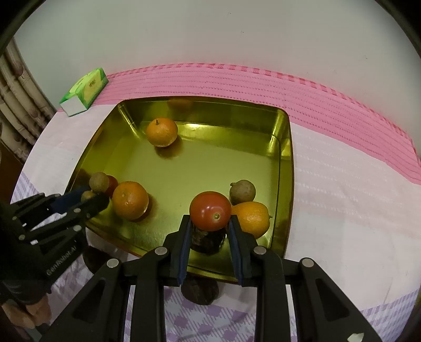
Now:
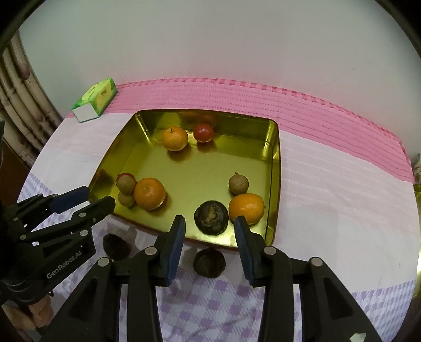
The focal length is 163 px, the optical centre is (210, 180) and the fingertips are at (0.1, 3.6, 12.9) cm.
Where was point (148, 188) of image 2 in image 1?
[127, 195]
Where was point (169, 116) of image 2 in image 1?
[158, 105]
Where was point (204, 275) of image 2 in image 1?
[192, 301]
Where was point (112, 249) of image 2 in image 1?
[91, 263]
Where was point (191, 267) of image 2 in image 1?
[180, 289]
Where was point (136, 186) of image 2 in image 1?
[114, 191]
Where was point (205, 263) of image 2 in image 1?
[194, 290]
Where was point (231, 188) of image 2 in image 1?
[234, 196]
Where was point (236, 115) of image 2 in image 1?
[236, 103]
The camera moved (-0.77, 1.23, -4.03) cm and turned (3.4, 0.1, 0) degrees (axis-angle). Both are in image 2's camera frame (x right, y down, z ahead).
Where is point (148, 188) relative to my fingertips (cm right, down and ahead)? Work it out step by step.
Match in image 1: (127, 195)
Lens distortion: too large to triangulate
Estimated depth ≈ 19.0 cm
Right of the camera ≈ -7.5 cm
Down from the camera ≈ 1.0 cm
From the fingertips = (right, down, depth) - fingertips = (-7.5, 1.0, 19.0) - (0.1, 3.6, 12.9) = (-7.6, -2.6, 6.1) cm
Between the fingers? no
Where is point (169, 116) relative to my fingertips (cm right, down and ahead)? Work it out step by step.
Match in image 1: (158, 105)
Lens distortion: too large to triangulate
Estimated depth ≈ 25.0 cm
Right of the camera ≈ -6.7 cm
Down from the camera ≈ -10.5 cm
From the fingertips = (right, down, depth) - fingertips = (-6.7, -10.5, 25.0) - (0.1, 3.6, 12.9) = (-6.8, -14.1, 12.1) cm
Between the fingers? no
